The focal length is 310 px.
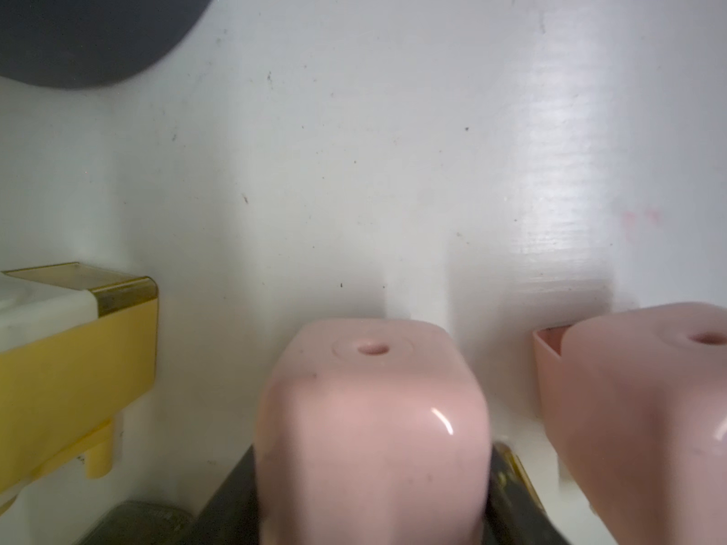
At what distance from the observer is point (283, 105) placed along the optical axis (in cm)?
13.8

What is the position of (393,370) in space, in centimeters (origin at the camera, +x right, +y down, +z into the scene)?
(0.7, 2.1, 7.0)

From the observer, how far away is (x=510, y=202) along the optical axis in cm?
13.3

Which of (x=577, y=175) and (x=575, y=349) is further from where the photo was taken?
(x=577, y=175)

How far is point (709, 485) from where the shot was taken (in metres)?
0.07

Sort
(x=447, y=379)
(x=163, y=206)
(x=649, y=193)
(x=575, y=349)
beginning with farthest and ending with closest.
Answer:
1. (x=163, y=206)
2. (x=649, y=193)
3. (x=575, y=349)
4. (x=447, y=379)

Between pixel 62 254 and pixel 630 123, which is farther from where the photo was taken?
pixel 62 254

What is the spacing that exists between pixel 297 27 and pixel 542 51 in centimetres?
10.4

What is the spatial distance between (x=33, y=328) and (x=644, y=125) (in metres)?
0.24

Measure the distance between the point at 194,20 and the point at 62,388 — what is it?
152 millimetres

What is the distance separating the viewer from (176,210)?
15.3cm

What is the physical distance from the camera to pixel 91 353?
0.13 meters

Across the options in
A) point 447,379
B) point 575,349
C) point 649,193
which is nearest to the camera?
point 447,379

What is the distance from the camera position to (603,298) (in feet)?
0.44

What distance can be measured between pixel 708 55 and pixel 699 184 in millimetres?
47

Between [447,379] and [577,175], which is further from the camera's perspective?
[577,175]

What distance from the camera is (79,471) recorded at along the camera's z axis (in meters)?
0.19

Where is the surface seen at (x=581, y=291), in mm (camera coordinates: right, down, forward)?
(99, 8, 135)

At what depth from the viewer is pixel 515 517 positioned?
60mm

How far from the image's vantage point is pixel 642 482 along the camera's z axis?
0.08m

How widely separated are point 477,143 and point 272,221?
3.91 inches

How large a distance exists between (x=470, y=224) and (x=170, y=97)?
150 mm

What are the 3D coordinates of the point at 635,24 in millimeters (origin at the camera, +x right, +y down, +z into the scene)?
(109, -93, 118)
